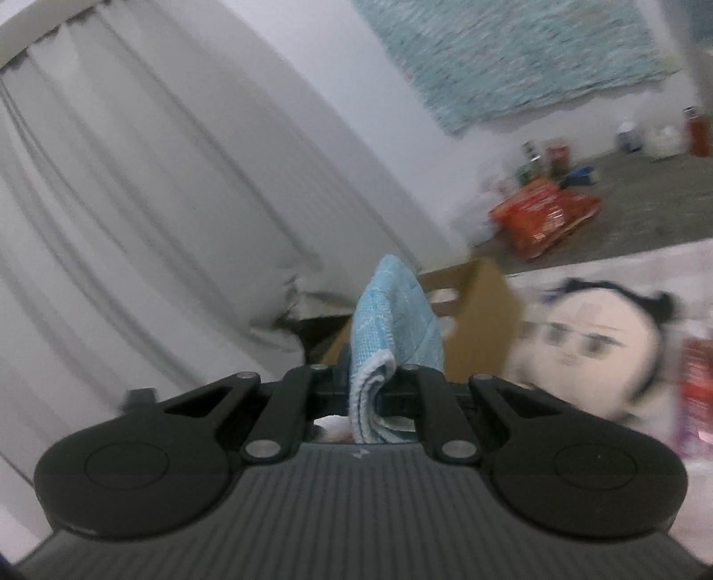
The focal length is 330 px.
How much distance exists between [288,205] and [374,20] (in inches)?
42.51

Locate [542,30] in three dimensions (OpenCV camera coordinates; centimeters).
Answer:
(79.0, -103.8, 100.4)

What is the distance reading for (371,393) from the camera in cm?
9.2

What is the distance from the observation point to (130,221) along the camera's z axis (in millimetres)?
1124

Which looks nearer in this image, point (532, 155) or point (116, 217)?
point (116, 217)

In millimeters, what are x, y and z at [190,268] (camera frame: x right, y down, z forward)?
(-702, -12, 1272)

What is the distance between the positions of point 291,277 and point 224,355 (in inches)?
22.65

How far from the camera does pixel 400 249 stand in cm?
172.7

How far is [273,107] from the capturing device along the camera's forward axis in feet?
4.699

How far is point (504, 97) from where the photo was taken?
135.3 centimetres

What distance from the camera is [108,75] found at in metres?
1.027

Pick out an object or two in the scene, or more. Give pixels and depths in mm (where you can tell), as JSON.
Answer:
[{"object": "doll", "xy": [588, 344], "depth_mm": 241}, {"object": "blue cloth", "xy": [392, 312]}]

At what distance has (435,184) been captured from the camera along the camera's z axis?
1543 millimetres

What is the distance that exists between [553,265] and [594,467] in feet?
4.130

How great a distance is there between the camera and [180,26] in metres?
1.167

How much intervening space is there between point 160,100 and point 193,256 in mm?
744

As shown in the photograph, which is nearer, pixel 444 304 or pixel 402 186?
pixel 444 304

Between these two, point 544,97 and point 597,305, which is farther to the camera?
point 544,97
